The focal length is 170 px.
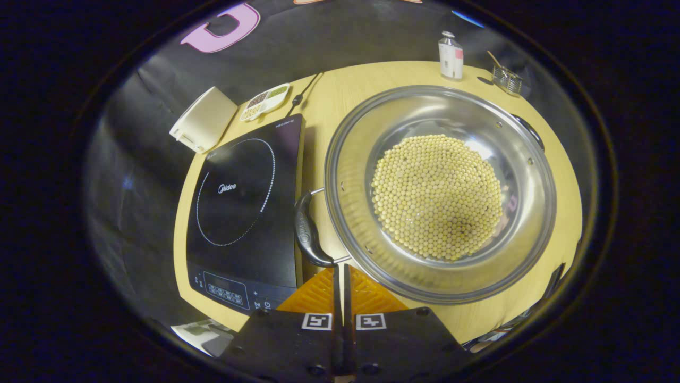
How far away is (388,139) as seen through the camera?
231 mm

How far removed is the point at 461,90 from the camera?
25.1 centimetres

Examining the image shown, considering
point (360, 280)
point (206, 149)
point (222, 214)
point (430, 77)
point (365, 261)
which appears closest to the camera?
point (360, 280)

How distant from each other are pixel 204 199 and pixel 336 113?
0.32 meters

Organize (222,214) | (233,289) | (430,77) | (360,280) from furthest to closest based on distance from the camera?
(430,77) > (222,214) > (233,289) > (360,280)

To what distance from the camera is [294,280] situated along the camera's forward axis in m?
0.16

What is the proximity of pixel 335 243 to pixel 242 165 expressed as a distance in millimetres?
203

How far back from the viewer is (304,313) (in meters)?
0.07

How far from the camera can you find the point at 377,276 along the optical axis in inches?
5.26

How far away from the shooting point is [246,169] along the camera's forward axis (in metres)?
0.24

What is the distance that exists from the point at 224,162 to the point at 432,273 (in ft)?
1.24

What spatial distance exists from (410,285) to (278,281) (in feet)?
0.47

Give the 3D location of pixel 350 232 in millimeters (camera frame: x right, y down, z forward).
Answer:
(9, 40, 157)

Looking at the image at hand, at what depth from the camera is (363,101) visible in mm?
202

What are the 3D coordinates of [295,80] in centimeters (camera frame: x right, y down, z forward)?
(-15.1, -43.5, 42.7)

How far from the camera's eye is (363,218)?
0.19m

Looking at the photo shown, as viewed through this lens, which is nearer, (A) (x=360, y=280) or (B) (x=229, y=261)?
(A) (x=360, y=280)

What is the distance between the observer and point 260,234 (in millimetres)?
193

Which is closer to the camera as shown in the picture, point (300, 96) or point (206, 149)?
point (300, 96)

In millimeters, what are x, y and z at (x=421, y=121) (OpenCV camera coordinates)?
(125, -132, 222)

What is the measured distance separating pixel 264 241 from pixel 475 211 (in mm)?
270

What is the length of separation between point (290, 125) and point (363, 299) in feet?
0.91

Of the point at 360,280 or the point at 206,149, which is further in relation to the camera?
the point at 206,149
